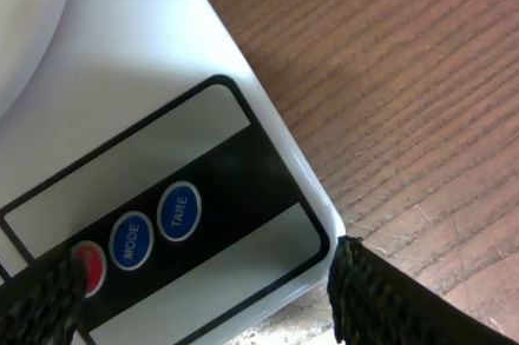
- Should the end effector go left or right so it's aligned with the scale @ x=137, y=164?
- Left.
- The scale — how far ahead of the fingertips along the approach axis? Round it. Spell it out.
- One centimetre.
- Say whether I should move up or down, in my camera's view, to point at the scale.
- Up.
